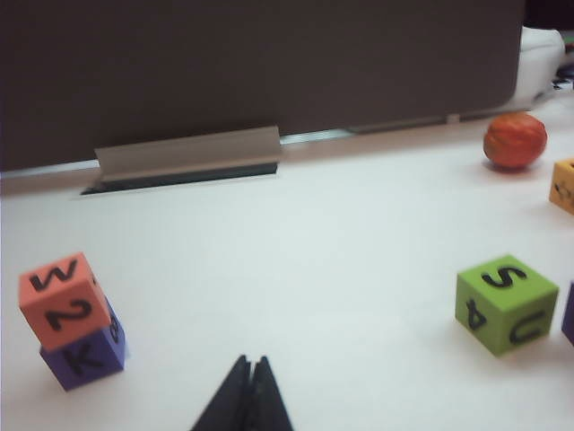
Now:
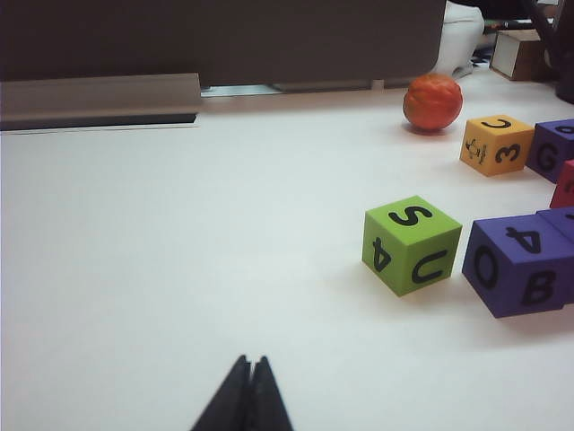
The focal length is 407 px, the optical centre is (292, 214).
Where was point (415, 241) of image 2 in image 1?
[511, 305]
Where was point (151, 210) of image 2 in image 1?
[249, 265]
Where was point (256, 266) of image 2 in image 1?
[351, 322]
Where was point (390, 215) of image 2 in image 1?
[484, 277]
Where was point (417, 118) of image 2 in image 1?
[499, 159]
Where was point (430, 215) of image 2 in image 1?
[525, 276]
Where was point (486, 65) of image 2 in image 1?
[569, 85]
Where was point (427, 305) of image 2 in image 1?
[527, 367]
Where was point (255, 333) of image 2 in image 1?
[357, 393]
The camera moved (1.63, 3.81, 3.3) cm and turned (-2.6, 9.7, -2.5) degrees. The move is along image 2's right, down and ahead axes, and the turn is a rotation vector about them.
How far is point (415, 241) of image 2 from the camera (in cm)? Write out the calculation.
Match in image 1: (511, 305)
Lens distortion: small
With the camera's turn undone = (511, 305) rotated by (2.6, -9.7, 2.5) degrees = (424, 287)
Disparity in y = 287 - 241 = 46 px
Pixels from centre = 287 - 214 = 73 px
Depth = (focal length · move down - pixels from centre · move ahead) / disparity = (407 · 3.81 - 73 · 3.3) / 46 = (1550.67 - 240.9) / 46 = 1309.77 / 46 = 28.5 cm
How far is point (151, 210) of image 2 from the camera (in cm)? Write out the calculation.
Match in image 1: (249, 265)
Lens distortion: small
With the camera's turn undone = (249, 265) rotated by (2.6, -9.7, 2.5) degrees = (176, 244)
Disparity in y = 244 - 210 = 34 px
Pixels from centre = 244 - 214 = 30 px
Depth = (focal length · move down - pixels from centre · move ahead) / disparity = (407 · 3.81 - 30 · 3.3) / 34 = (1550.67 - 99) / 34 = 1451.67 / 34 = 42.7 cm
